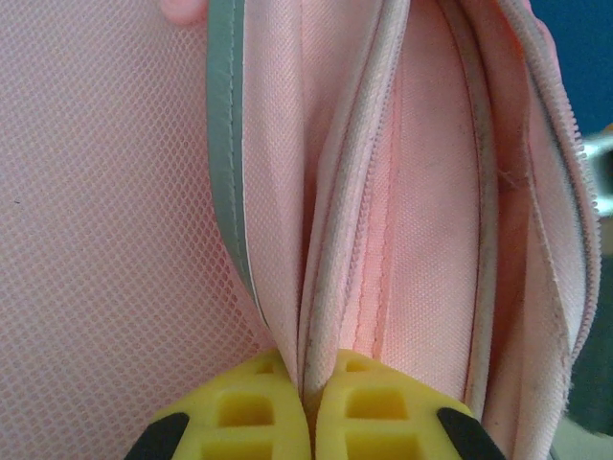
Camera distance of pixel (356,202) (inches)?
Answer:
about 3.2 in
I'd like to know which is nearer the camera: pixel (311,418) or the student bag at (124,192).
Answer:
pixel (311,418)
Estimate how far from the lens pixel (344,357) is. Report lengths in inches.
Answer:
about 3.3 in
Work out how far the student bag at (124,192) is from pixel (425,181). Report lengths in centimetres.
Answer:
about 8.6 cm
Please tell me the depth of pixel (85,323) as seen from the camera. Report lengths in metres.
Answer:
about 0.094 m
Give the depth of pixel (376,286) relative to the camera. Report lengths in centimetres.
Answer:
about 10.2 cm
